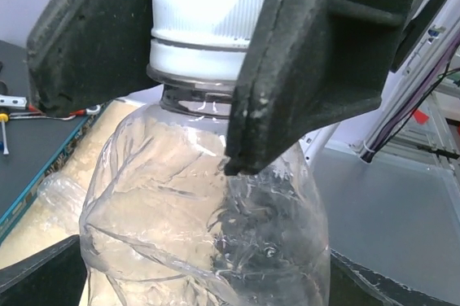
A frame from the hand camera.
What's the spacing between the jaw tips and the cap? Distance is 3.7in.
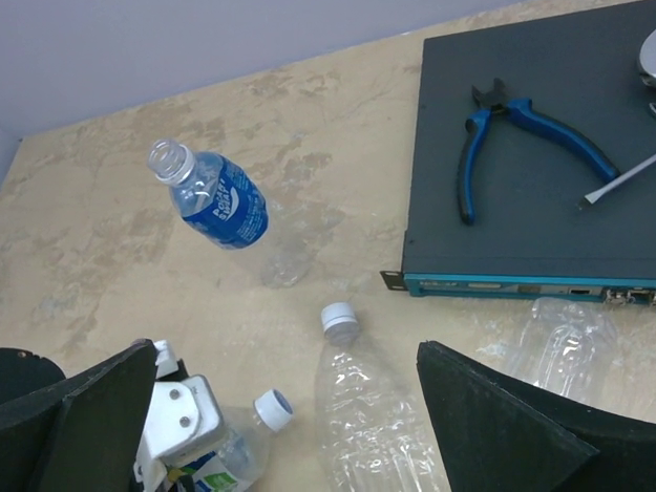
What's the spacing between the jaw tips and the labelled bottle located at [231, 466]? Distance is 9.8in.
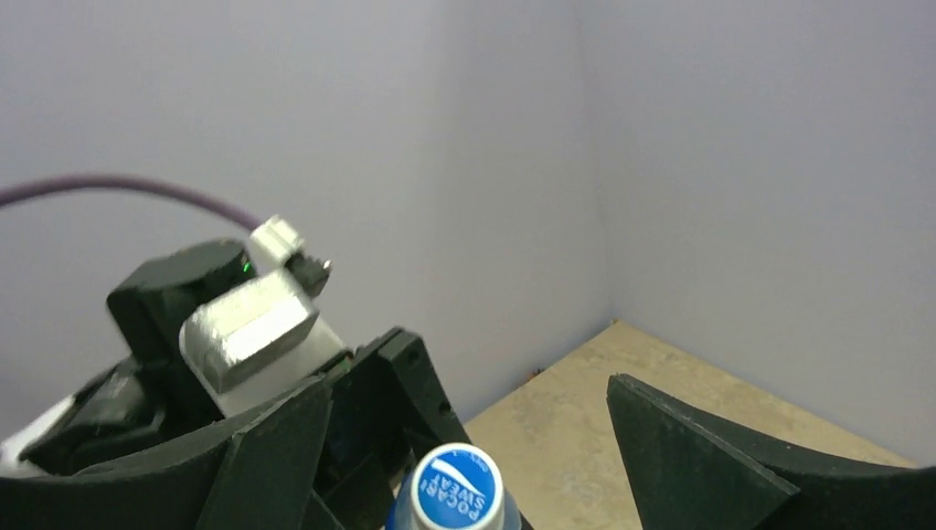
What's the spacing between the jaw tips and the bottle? Distance is 2.3in.
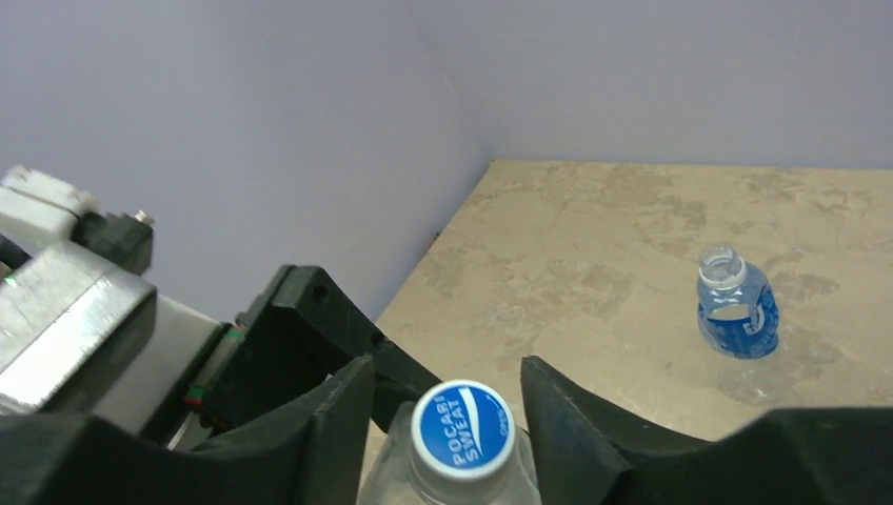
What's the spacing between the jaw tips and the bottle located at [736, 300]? Distance is 11.8in.
